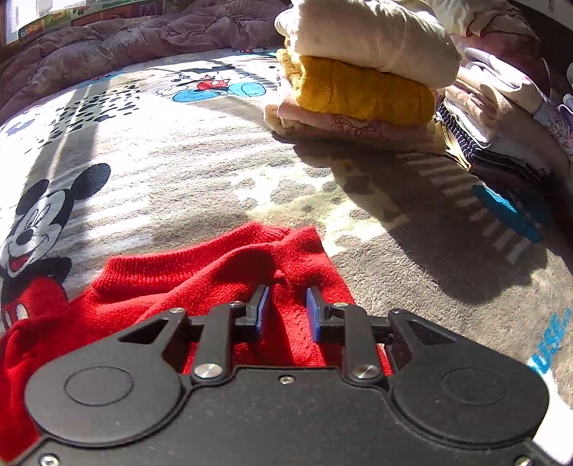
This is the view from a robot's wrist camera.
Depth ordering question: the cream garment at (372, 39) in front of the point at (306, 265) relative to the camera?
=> no
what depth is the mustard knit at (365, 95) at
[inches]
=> About 10.5 inches.
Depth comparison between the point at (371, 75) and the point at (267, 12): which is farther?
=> That would be the point at (267, 12).
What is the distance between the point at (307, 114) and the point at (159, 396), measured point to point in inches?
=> 12.1 inches
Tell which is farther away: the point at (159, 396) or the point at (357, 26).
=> The point at (357, 26) is deeper.
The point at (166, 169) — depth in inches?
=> Roughly 10.2 inches.
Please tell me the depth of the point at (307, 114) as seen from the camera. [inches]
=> Close to 11.6 inches.
